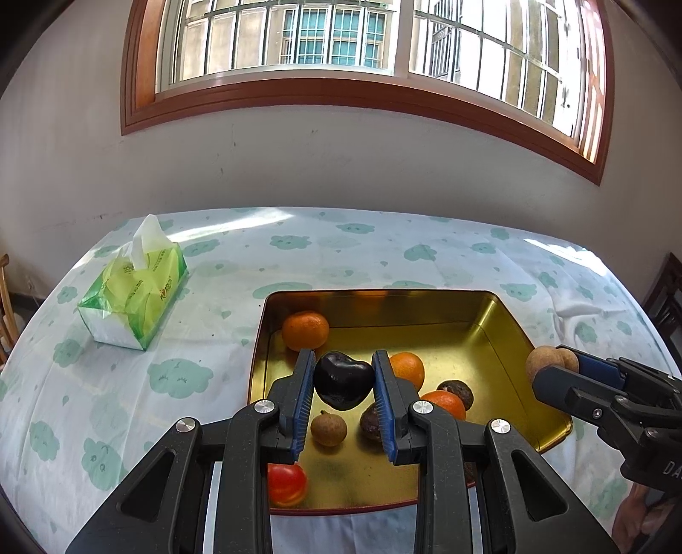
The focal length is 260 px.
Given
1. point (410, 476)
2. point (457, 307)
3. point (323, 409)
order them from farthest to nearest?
point (457, 307)
point (323, 409)
point (410, 476)

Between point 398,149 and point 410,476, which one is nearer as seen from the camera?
point 410,476

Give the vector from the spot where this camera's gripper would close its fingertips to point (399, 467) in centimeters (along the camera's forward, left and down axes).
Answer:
(2.6, -4.2, 9.6)

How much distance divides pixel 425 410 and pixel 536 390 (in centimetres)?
6.8

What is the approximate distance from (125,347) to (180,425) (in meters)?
0.230

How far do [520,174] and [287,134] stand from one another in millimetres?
631

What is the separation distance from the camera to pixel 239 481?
0.158 feet

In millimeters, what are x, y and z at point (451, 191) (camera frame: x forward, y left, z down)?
(605, -281, -253)

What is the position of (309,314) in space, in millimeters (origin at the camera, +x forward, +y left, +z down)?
(228, 29, 22)

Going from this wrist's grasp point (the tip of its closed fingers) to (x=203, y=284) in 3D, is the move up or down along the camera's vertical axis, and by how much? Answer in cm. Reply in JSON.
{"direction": "up", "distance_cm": 4.0}

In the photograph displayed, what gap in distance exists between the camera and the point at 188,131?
48.6 cm

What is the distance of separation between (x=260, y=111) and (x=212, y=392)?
58.0 cm

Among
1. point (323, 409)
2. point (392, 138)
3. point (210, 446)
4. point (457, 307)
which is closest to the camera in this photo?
point (210, 446)

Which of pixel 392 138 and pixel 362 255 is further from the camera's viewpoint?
pixel 392 138

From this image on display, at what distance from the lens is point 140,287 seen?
0.213m

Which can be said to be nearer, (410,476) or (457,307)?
(410,476)

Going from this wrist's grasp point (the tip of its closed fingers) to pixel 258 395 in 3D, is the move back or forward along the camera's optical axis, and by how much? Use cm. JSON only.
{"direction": "forward", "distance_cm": 4.6}

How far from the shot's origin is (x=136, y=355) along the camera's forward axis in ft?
0.668

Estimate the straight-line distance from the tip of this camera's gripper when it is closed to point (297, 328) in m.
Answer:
0.095

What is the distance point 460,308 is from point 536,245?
0.440 m

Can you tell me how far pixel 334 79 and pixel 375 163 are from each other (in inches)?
8.99

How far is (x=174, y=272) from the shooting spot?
0.879ft

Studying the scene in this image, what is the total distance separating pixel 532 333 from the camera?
0.274 metres

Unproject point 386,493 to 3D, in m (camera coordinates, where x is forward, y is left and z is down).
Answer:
(0.140, -0.031, 0.143)

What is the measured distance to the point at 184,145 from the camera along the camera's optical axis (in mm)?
505

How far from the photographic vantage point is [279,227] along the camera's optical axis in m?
0.440

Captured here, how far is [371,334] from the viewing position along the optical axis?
0.260 metres
